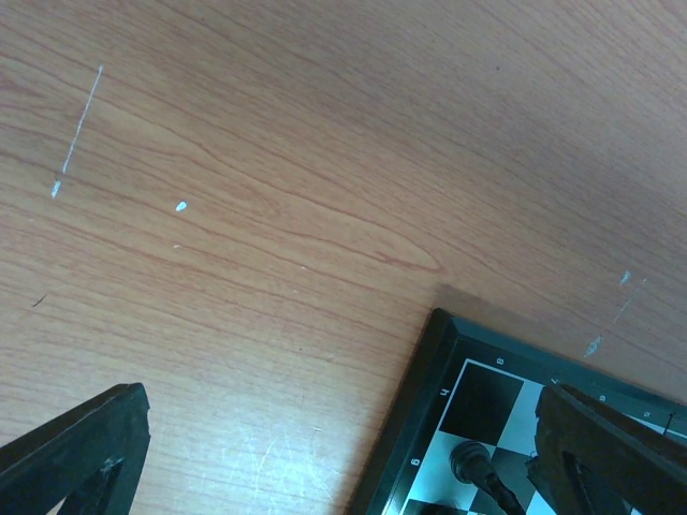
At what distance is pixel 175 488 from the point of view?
0.543 feet

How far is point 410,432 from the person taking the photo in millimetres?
172

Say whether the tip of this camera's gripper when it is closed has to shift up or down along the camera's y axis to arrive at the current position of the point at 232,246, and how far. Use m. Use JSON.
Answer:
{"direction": "up", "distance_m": 0.039}

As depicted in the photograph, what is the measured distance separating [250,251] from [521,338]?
0.437ft

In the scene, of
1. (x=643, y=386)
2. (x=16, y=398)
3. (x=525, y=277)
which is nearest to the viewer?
(x=16, y=398)

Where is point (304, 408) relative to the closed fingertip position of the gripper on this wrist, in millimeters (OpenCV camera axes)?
(-15, 28, 80)

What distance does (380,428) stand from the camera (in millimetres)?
186

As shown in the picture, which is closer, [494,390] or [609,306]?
[494,390]

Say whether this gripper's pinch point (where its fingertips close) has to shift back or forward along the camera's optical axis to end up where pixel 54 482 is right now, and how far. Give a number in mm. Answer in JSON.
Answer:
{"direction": "back", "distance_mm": 29}

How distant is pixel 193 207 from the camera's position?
153mm

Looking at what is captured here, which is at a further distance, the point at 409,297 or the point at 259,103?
the point at 409,297

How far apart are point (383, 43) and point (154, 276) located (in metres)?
0.124

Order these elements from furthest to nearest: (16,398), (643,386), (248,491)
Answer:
1. (643,386)
2. (248,491)
3. (16,398)

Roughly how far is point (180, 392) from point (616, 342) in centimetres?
21.2

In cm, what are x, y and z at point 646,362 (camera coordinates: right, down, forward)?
(16.5, 5.5, 22.3)

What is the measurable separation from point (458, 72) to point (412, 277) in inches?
3.42

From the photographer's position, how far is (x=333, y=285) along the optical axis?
0.561ft

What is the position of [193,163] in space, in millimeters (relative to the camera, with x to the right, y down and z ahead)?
(-52, -35, 150)

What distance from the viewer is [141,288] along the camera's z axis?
5.97 inches

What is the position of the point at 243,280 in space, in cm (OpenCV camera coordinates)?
(-3.7, 0.8, 16.1)

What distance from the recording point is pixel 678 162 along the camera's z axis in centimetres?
20.9

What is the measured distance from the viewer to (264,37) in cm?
15.0

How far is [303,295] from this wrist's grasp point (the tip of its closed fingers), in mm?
77

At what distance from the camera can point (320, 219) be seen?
0.166 metres

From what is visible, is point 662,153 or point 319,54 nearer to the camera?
point 319,54

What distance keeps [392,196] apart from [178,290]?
3.58 inches

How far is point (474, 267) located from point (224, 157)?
11.5cm
